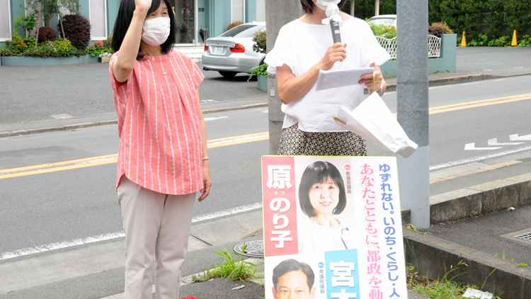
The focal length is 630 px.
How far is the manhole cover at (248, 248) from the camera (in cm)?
482.8
